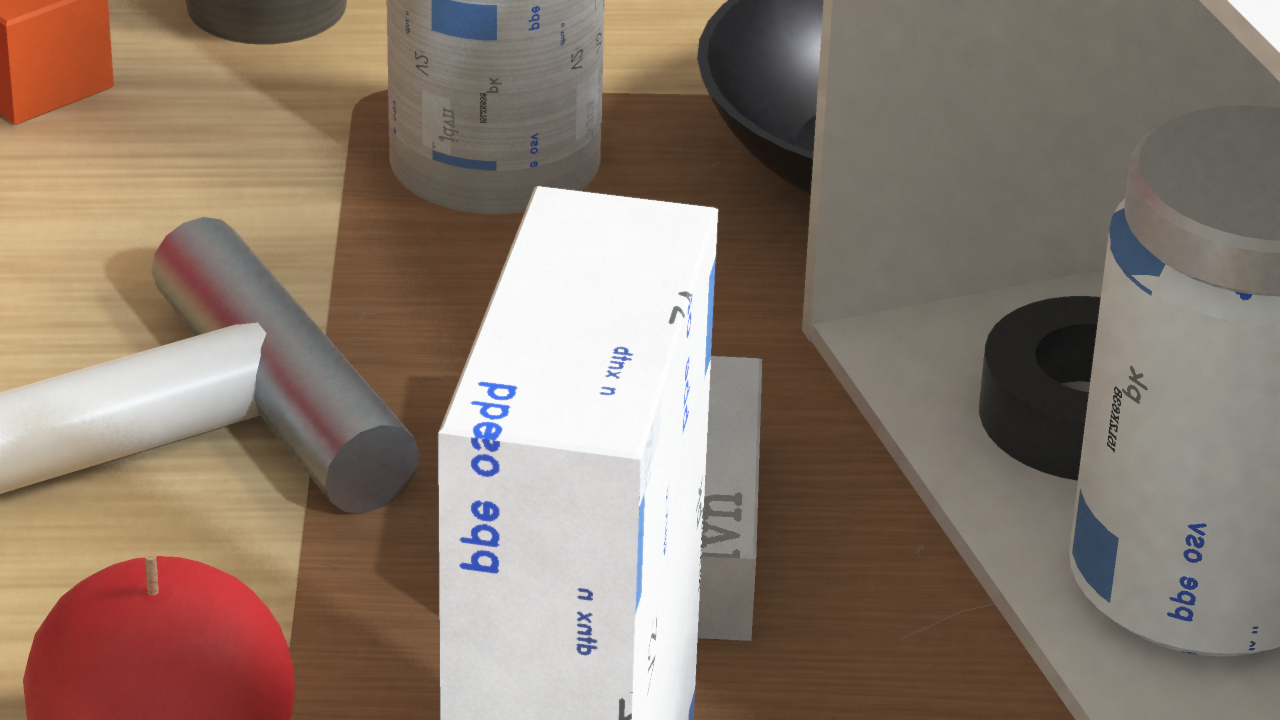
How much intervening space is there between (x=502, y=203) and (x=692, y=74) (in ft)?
0.330

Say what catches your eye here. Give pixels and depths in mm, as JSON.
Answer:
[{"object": "hammer", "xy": [216, 384], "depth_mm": 914}]

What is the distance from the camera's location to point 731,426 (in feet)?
2.927

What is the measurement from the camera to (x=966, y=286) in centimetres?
98.1

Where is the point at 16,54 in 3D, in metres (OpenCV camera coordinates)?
(-0.185, -0.091, 1.041)

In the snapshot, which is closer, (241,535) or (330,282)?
(241,535)

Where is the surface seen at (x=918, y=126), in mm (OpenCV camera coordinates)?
(75, -63, 943)

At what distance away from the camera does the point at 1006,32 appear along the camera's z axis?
936 millimetres

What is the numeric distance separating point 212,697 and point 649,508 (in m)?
0.159

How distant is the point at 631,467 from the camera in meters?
0.638

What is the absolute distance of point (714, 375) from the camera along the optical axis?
910 millimetres

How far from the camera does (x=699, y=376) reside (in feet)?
2.333

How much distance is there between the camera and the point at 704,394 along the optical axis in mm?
724

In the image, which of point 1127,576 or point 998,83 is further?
point 998,83

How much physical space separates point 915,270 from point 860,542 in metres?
0.104

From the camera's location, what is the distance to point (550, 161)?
3.335 ft

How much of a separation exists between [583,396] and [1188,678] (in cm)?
25.5

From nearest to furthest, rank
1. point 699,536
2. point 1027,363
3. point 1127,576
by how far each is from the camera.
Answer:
point 699,536
point 1127,576
point 1027,363
